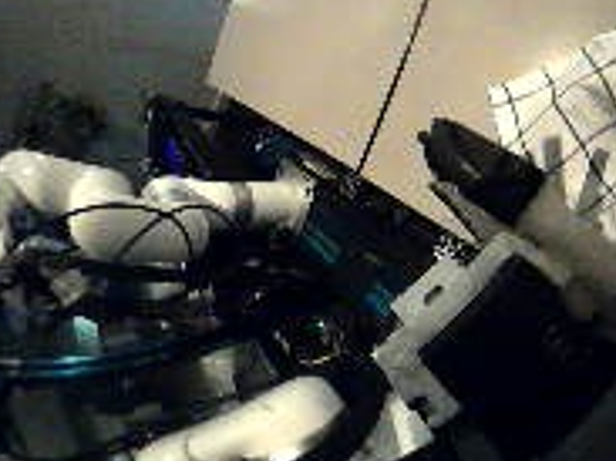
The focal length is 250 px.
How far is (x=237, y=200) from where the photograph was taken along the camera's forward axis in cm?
47.8

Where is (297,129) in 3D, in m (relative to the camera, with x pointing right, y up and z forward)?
(-0.023, 0.209, 0.504)

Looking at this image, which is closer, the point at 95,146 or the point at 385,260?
the point at 385,260

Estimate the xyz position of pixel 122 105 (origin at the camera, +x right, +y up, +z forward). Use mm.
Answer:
(-1483, 899, 1577)

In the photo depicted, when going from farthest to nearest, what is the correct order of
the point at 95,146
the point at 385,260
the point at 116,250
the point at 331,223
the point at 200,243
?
the point at 95,146, the point at 331,223, the point at 385,260, the point at 200,243, the point at 116,250

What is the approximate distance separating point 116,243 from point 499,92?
504mm

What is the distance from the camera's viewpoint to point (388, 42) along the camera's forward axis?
0.32 m

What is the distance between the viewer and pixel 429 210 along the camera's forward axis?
1.080 feet

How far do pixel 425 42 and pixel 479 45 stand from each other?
83mm

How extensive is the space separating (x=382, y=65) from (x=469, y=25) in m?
0.15

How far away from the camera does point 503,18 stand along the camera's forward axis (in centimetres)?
19.4

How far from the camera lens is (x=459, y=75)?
0.26m

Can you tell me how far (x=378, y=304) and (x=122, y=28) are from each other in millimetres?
2069

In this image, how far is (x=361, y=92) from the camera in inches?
14.80

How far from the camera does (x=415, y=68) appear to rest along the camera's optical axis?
304mm

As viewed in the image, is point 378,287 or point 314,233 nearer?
point 378,287

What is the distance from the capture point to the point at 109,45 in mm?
1142

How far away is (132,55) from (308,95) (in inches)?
69.13

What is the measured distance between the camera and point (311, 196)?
55.5 centimetres

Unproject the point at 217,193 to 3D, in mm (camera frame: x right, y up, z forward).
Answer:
(-169, 64, 457)

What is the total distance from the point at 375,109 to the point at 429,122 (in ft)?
0.31

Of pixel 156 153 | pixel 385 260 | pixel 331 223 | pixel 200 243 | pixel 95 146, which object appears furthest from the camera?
pixel 95 146

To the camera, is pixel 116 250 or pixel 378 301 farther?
pixel 378 301
